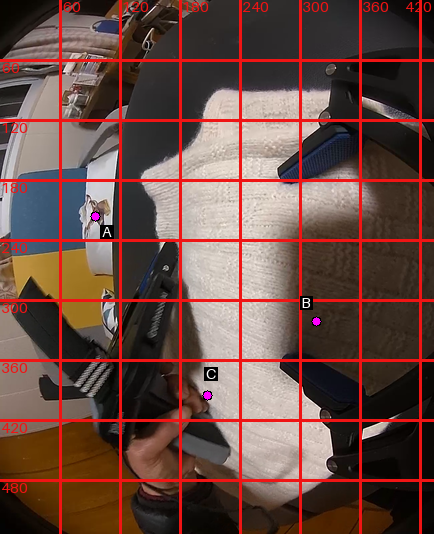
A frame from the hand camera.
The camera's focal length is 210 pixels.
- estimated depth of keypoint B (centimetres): 11.1
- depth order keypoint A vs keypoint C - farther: keypoint A
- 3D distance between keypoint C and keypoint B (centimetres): 11.7
